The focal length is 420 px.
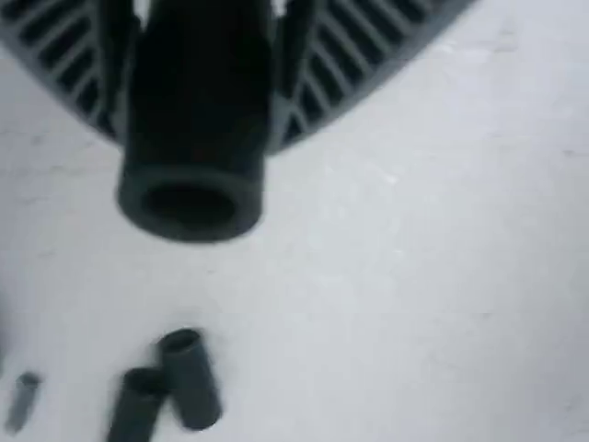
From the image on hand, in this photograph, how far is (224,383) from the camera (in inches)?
9.98

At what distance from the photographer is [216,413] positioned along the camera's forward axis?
24.0cm

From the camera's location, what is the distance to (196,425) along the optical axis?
0.238 metres

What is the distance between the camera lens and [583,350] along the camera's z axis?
241mm

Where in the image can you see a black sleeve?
(194, 157)
